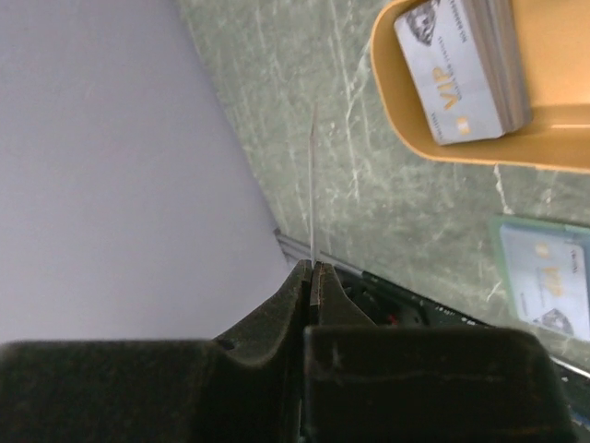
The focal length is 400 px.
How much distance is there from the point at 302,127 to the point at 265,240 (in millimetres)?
341

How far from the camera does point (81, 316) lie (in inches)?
25.85

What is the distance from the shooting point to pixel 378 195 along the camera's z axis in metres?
0.425

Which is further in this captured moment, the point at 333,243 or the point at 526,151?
the point at 333,243

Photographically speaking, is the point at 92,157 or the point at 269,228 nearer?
the point at 92,157

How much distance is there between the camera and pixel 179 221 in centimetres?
70.3

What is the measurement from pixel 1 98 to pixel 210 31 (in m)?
0.293

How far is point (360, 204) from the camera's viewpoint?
46.5 cm

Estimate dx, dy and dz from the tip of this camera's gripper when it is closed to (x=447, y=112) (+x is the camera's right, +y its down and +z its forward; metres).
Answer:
(0.089, -0.088, 0.099)

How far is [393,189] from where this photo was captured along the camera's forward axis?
1.296ft

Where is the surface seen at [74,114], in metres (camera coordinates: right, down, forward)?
(-0.320, -0.156, 0.611)

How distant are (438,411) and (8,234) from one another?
2.302ft

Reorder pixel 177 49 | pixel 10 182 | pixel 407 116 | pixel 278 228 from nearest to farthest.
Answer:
pixel 407 116, pixel 10 182, pixel 177 49, pixel 278 228

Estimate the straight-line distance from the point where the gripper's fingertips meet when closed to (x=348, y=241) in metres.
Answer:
0.405

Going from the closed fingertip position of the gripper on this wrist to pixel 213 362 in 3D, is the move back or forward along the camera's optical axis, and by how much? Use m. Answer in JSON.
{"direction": "back", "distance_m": 0.113}

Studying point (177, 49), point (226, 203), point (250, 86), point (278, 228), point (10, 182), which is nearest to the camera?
point (250, 86)

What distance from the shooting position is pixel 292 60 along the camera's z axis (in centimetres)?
42.6

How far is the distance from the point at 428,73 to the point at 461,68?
1.03 inches

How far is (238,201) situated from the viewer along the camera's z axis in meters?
0.746

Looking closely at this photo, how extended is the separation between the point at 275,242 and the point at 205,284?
0.154 metres

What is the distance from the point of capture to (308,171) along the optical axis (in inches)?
20.98

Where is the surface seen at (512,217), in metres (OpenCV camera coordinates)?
(0.163, -0.003, 0.285)

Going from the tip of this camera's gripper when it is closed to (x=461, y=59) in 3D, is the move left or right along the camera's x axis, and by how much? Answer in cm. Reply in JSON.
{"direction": "right", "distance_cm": 8.7}

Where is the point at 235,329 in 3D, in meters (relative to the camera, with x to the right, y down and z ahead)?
(-0.012, 0.023, 0.087)

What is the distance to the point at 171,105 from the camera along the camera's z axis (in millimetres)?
667

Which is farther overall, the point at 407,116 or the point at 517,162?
the point at 407,116

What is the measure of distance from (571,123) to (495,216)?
10.4 cm
